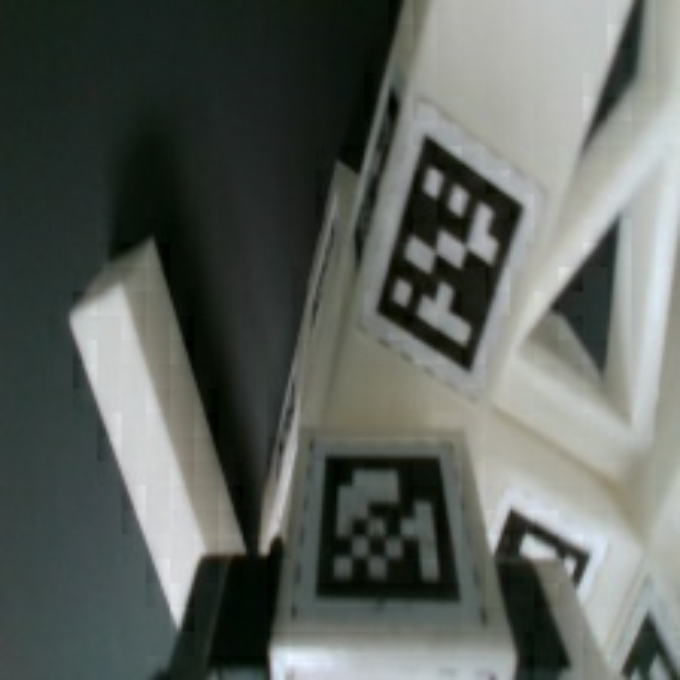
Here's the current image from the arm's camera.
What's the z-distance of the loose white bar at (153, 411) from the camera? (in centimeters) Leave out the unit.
17.3

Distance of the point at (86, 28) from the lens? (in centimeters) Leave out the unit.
17.2

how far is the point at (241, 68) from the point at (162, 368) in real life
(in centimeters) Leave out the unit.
6.9

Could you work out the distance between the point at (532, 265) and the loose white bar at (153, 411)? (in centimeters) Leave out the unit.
13.6

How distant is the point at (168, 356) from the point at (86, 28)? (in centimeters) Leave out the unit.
7.2

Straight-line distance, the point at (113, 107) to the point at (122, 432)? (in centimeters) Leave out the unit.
6.8

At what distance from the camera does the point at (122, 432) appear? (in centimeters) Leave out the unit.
17.5

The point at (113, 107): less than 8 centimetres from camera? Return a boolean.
False

